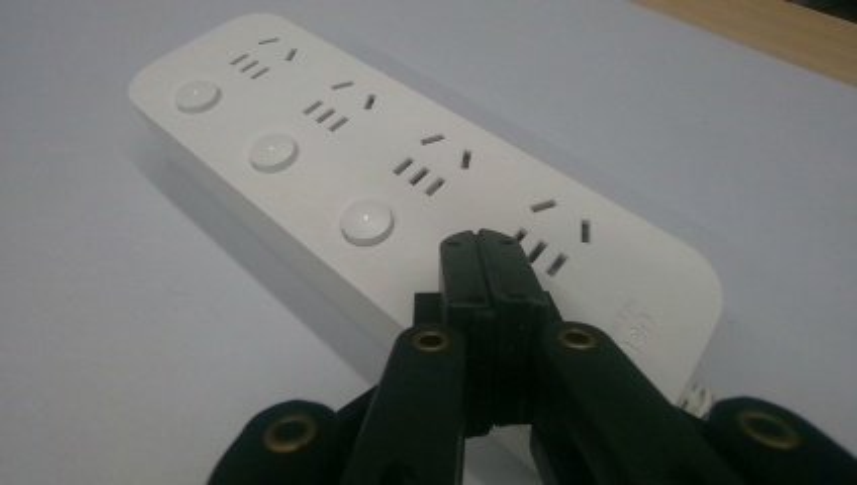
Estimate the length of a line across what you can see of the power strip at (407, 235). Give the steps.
Physical span ≈ 7.1 cm
Edges: (360, 321), (471, 124)
Span in pixels = √((471 - 360)² + (321 - 124)²) = 226 px
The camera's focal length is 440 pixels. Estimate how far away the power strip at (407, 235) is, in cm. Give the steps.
Depth = focal length · physical span / span in pixels = 440 · 7.1 / 226 = 13.8 cm
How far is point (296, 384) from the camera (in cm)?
13.0
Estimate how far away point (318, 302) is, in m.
0.145
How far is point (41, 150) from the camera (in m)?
0.185
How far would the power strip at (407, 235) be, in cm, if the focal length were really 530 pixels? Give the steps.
Depth = focal length · physical span / span in pixels = 530 · 7.1 / 226 = 16.7 cm
